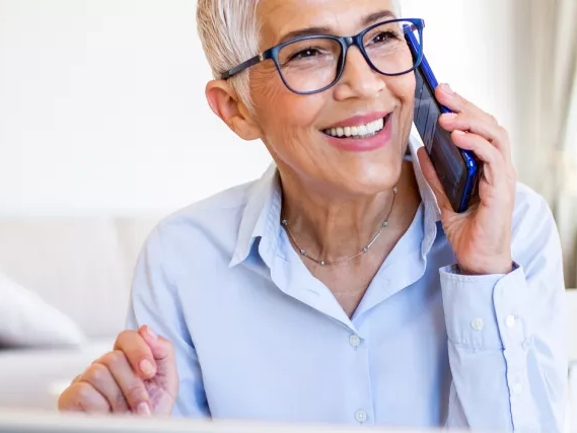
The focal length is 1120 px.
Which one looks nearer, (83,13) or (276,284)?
(276,284)

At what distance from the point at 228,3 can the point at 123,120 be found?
3.36 meters

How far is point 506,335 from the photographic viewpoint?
1193 millimetres

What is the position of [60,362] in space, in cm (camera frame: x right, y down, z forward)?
(-72, 46, 347)

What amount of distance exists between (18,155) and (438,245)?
3369 mm

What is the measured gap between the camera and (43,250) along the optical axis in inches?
164

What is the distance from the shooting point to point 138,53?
15.2 feet

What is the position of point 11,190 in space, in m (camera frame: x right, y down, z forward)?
(-1.11, -0.11, 4.45)

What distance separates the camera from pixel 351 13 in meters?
1.25

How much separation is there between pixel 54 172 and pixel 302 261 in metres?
3.27

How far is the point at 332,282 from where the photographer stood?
1372 millimetres

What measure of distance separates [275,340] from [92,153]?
11.0 ft

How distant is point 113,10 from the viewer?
4579mm

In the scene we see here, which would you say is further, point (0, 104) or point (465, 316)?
point (0, 104)

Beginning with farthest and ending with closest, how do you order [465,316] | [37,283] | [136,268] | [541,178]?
[541,178] → [37,283] → [136,268] → [465,316]

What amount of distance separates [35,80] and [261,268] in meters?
3.31

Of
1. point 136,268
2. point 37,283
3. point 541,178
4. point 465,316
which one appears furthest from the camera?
point 541,178

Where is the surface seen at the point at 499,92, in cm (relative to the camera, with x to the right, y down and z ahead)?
(102, -60, 545)

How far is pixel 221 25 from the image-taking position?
1324mm

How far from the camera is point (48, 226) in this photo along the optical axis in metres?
4.25

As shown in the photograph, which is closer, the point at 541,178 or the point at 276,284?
the point at 276,284

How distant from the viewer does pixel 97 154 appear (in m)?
4.58

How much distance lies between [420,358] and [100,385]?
395 mm
